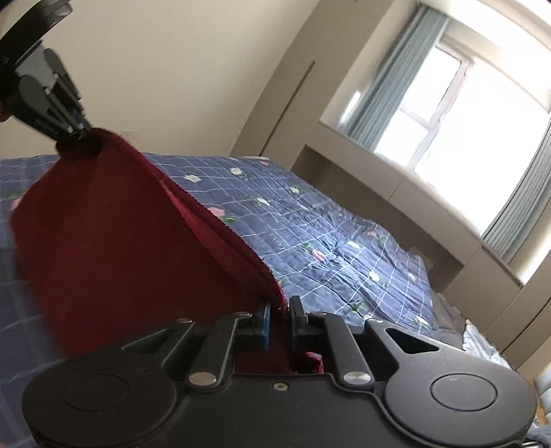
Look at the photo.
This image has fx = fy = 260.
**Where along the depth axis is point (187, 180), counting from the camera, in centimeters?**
approx. 68.5 cm

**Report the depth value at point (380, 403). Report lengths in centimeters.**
approx. 4.4 cm

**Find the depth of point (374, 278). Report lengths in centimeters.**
approx. 73.3 cm

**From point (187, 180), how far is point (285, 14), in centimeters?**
approx. 160.2 cm

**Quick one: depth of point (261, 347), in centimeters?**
approx. 9.2 cm

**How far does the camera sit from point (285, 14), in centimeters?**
approx. 144.6 cm

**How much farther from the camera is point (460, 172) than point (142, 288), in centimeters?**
approx. 158.8 cm

